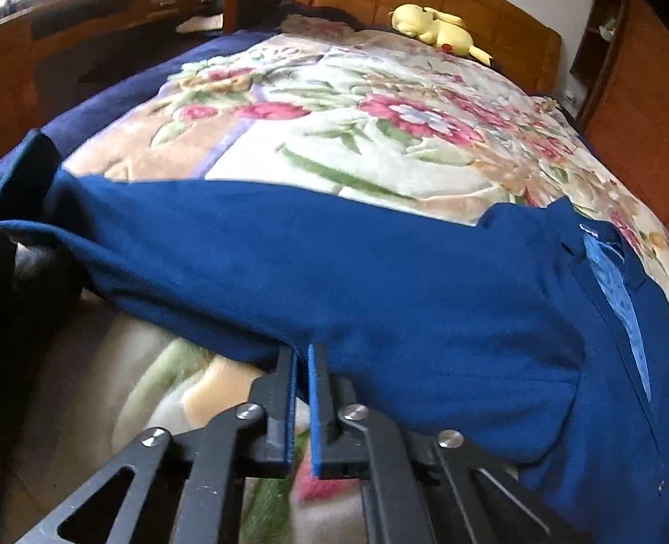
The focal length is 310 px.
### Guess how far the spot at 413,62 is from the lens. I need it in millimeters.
828

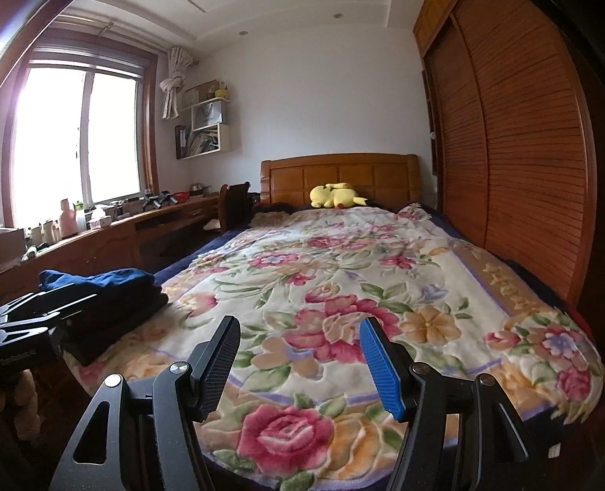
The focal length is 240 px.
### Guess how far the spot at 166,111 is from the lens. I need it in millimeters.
1630

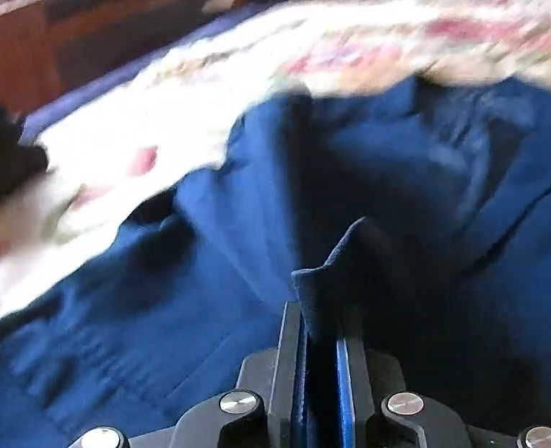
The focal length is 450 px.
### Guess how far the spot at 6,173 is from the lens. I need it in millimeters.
469

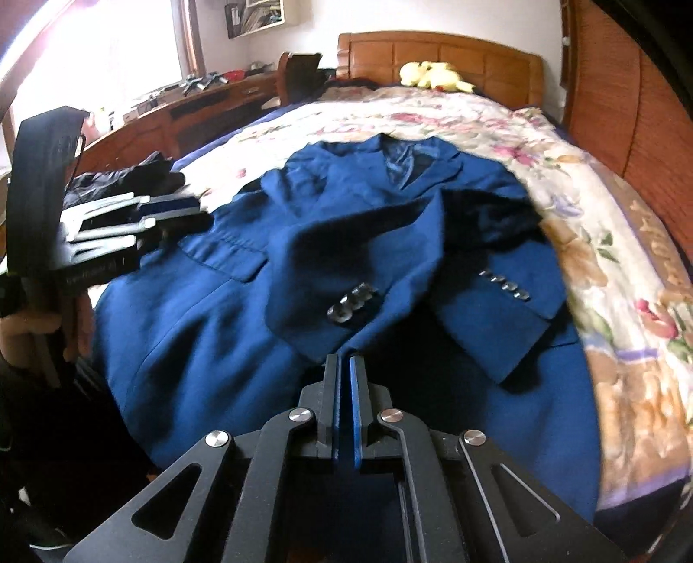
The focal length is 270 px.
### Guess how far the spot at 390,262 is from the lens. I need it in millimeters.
225

